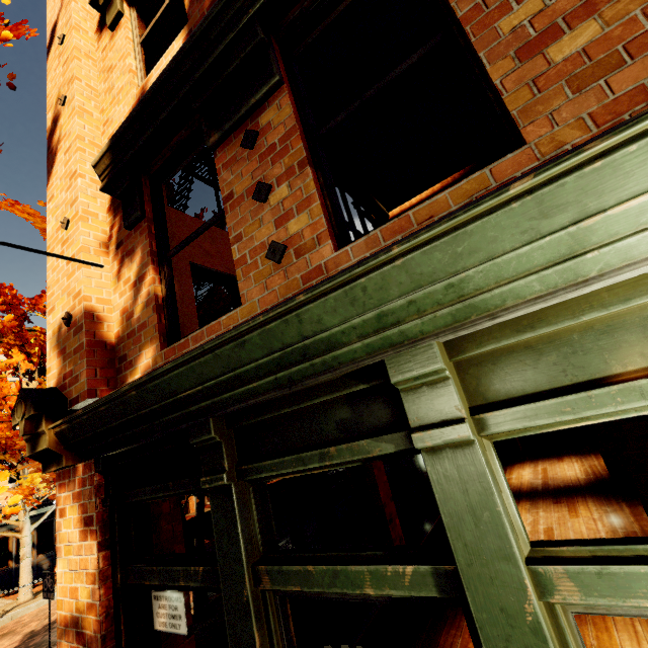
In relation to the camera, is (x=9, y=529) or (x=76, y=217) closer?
(x=76, y=217)

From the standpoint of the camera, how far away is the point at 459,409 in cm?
136

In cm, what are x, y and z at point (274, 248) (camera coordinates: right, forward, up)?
(-32, 212, 49)

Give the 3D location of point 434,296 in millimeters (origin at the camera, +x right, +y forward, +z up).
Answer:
(448, 1309, 112)

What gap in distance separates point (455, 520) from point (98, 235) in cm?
407

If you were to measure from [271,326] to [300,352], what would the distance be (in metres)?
0.20

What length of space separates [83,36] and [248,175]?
4283 millimetres

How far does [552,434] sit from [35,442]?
63.8ft

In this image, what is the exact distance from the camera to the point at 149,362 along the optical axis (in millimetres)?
2832

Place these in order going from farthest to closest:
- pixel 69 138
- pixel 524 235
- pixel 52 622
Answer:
pixel 52 622 > pixel 69 138 > pixel 524 235

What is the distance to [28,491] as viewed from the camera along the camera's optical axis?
1127cm

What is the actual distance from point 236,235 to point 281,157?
2.06 feet

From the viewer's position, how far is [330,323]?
1.52m

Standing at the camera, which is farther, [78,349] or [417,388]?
[78,349]

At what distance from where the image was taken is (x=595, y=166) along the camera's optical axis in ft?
3.22

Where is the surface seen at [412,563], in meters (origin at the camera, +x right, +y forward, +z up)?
(0.40, 1.47, -1.09)

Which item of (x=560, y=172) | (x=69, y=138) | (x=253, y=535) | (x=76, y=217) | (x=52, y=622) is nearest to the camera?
(x=560, y=172)

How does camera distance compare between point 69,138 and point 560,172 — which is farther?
point 69,138

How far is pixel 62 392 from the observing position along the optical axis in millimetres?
3158

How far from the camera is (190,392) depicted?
206cm

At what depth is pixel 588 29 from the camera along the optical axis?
133 cm

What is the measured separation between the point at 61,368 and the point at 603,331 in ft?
13.8

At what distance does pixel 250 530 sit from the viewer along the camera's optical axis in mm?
2035
